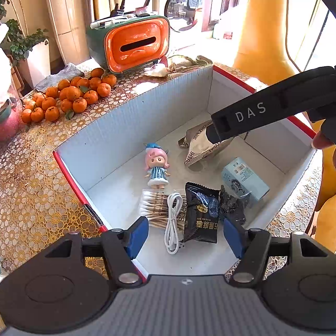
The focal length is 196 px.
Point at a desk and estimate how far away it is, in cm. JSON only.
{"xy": [26, 183], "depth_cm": 27.5}
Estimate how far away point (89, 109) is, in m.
0.374
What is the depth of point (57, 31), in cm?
91.4
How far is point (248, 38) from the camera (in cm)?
51.9
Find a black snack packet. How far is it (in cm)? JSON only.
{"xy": [201, 213], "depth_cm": 22.3}
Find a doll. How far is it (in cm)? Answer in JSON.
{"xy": [157, 167], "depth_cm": 27.9}
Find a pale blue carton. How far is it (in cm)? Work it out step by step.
Pixel: (244, 177)
Edge pixels: (224, 165), (258, 200)
Size in the image = √((258 - 224)² + (200 - 165)²) = 49 px
Physical size ≈ 6.8 cm
Distance from the camera = focal length × physical size / size in the image = 196 × 6.8 / 49 = 27.2 cm
